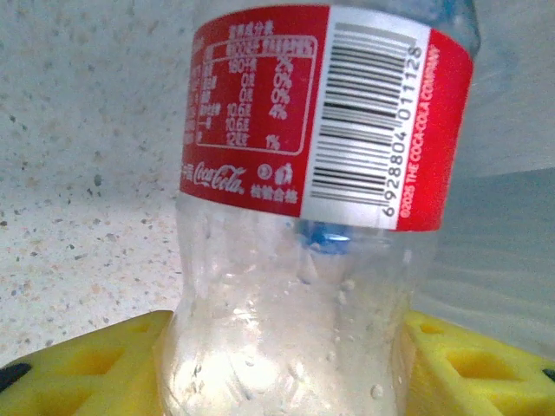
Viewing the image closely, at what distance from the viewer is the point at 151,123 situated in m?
0.17

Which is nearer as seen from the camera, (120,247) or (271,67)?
(271,67)

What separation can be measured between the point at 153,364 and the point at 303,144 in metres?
0.06

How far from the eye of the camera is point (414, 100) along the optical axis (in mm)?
67

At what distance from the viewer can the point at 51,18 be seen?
15.1 cm

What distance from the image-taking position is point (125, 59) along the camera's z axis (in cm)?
16.7

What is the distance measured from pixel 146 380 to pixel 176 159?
0.423ft

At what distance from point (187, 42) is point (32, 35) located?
0.07 m

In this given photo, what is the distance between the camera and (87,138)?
15.9 cm

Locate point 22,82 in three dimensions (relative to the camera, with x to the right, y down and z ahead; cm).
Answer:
(-11.2, -5.5, 14.6)

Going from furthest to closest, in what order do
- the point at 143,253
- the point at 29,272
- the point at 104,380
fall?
the point at 143,253 → the point at 29,272 → the point at 104,380

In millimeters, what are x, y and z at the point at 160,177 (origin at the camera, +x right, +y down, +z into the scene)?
(-61, -16, 177)

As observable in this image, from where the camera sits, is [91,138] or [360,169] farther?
[91,138]

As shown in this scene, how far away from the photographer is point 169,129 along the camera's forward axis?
17.9cm

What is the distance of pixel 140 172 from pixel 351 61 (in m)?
0.14

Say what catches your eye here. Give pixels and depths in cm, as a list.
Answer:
- red-label bottle [316, 165]: 6.5 cm

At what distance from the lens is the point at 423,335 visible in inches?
2.93

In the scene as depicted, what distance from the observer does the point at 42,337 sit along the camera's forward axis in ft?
0.49
